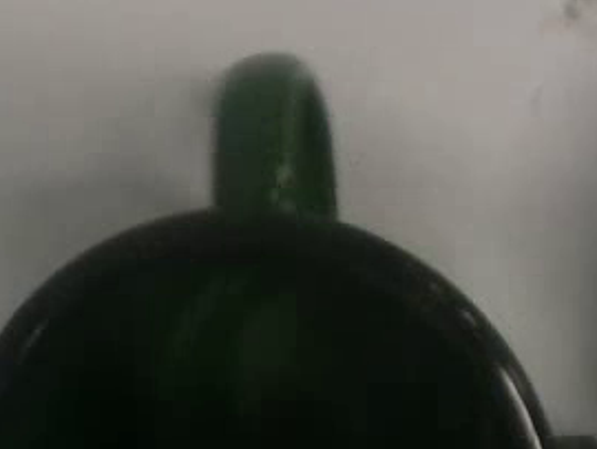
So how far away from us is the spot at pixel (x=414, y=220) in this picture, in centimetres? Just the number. 24.8
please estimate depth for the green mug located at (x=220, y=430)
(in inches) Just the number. 8.1
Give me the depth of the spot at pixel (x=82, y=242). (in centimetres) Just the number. 26.0
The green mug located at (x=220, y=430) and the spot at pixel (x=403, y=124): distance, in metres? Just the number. 0.071
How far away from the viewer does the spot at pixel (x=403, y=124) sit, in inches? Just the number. 9.7
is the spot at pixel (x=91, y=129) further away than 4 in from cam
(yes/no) yes
